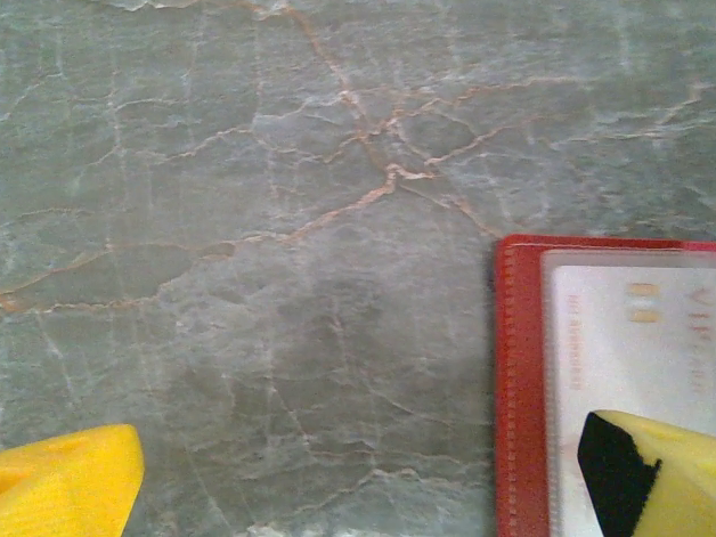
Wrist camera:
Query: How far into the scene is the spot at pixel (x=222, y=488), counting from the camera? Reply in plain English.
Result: The camera is 5.1 inches from the spot at pixel (x=222, y=488).
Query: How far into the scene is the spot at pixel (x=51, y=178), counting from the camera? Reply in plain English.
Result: The camera is 5.3 inches from the spot at pixel (x=51, y=178).
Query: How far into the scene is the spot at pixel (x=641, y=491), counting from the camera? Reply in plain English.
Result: The camera is 2.9 inches from the spot at pixel (x=641, y=491).
